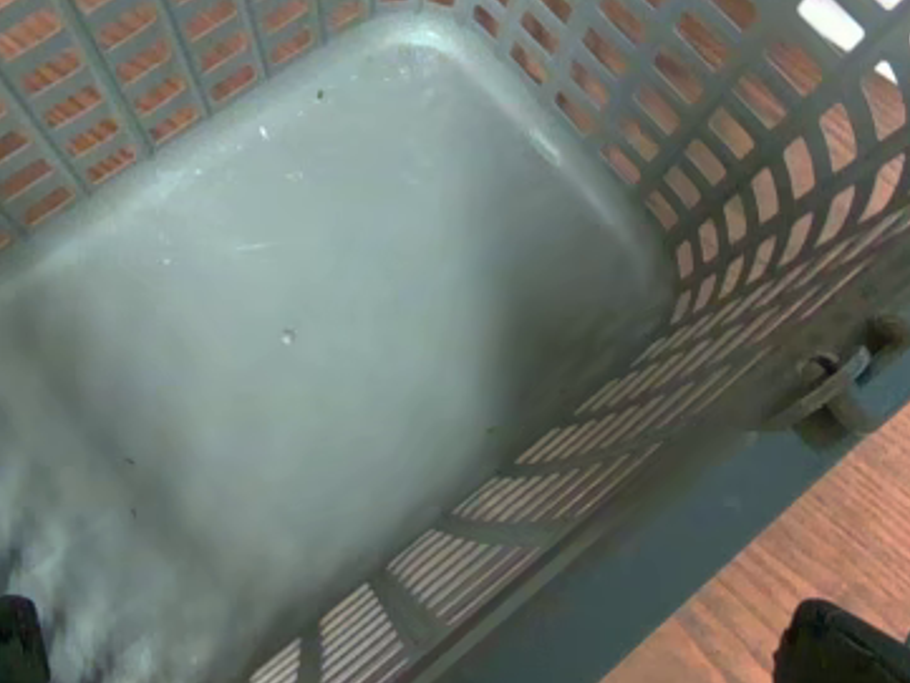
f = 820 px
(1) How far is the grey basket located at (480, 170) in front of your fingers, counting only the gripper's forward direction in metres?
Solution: approx. 0.355 metres
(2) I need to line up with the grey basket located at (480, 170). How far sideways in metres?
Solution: right: 0.040 metres
